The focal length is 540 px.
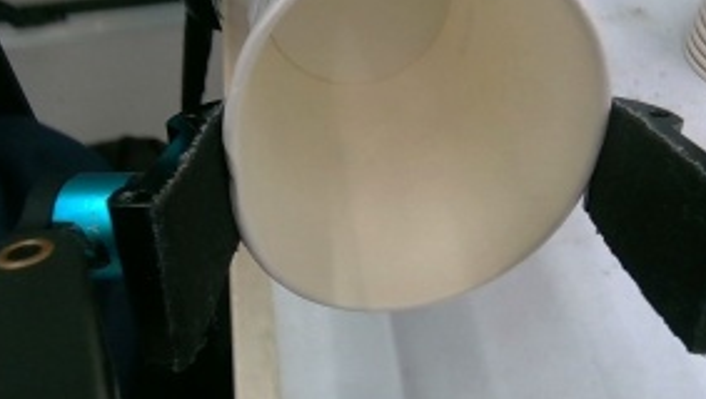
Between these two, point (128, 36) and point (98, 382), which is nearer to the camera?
point (98, 382)

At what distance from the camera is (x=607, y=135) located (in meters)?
0.10

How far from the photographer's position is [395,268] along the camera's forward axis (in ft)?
0.36

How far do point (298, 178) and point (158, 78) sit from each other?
1.19 meters

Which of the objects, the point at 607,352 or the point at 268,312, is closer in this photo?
the point at 607,352

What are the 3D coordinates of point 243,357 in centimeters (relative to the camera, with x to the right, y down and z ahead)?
(-3.7, 5.4, 19.1)

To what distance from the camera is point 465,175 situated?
0.403 ft

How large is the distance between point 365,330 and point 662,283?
0.12 m

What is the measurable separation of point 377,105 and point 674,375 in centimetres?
12.9

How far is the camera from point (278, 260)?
96 millimetres

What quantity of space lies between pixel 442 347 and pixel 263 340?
0.204 feet

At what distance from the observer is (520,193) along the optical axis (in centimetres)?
11.1

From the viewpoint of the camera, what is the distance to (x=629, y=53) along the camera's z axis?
0.26 metres

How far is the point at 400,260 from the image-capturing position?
0.11 meters

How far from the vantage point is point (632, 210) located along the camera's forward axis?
0.09 meters

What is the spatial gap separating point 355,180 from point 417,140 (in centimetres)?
2.1

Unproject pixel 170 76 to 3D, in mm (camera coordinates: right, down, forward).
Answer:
(-402, -274, 1199)

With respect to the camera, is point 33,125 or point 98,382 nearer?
point 98,382

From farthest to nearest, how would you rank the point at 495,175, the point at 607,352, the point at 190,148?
the point at 607,352 > the point at 495,175 > the point at 190,148

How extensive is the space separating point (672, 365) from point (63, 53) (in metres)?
1.40

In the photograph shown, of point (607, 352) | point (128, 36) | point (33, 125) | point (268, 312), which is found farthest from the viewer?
point (128, 36)

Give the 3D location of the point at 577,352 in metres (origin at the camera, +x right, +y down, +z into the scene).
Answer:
(0.074, 0.051, 0.180)

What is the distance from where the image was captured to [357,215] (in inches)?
4.58
